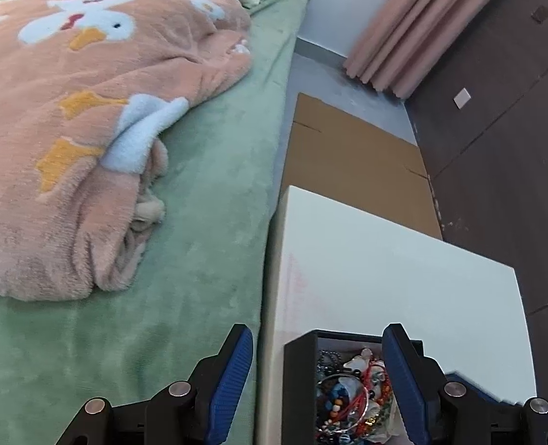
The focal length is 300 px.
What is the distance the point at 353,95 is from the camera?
1470 millimetres

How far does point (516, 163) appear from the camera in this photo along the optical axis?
0.784 meters

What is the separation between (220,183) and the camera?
31.2cm

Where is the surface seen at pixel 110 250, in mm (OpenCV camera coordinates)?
(-121, 18, 200)

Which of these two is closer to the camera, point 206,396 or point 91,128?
point 206,396

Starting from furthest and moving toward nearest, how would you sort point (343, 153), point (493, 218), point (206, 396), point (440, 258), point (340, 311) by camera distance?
1. point (343, 153)
2. point (493, 218)
3. point (440, 258)
4. point (340, 311)
5. point (206, 396)

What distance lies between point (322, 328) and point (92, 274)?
0.201 meters

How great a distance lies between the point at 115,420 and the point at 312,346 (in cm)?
14.6

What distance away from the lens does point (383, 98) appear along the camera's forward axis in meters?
1.576

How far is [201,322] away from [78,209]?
13.2 centimetres

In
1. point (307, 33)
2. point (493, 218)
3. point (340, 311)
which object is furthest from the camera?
point (307, 33)

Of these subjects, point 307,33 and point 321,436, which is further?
point 307,33

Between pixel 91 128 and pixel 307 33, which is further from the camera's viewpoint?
pixel 307 33

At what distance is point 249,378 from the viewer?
223 mm

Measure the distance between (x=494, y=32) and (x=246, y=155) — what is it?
57.76 inches

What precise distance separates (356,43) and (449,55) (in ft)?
1.721

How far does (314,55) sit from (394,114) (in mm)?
563

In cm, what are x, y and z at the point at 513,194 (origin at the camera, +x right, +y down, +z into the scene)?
(78.6, -11.5, 77.6)

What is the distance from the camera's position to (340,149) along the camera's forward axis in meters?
1.158

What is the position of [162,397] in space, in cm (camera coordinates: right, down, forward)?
(-3.2, 4.6, 6.9)

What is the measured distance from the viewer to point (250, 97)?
42.0 cm

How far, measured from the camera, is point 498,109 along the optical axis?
0.903 meters

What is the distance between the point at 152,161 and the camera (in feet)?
0.878
